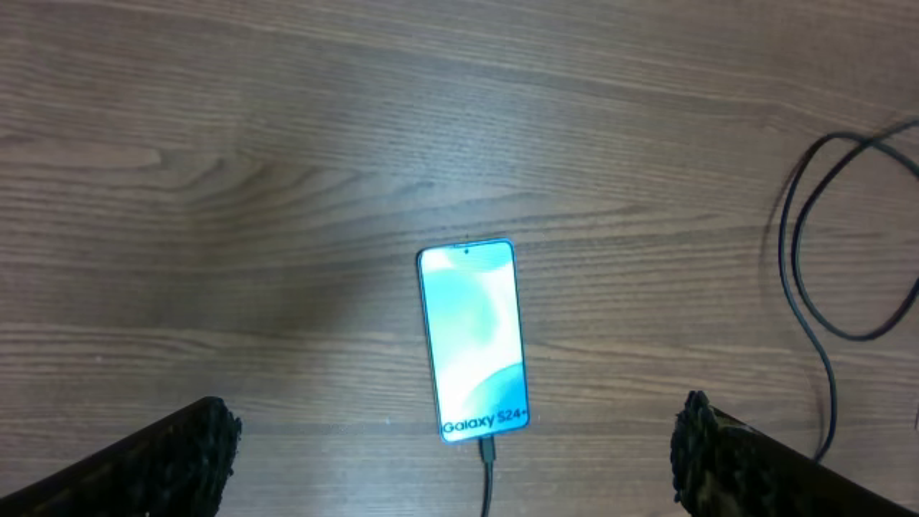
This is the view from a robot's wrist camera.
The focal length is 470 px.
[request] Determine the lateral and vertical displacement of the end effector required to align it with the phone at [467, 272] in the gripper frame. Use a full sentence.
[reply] In the tool frame, pointing the fingers straight at the phone at [467, 272] calls for a shift of 6 millimeters to the right and 95 millimeters down.
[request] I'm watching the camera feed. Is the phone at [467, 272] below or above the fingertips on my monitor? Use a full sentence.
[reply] In the camera image, the phone at [467, 272] is above the fingertips.
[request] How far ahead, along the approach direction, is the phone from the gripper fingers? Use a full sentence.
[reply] The gripper's remaining advance to be level with the phone is 249 millimeters.
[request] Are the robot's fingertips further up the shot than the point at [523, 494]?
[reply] Yes.
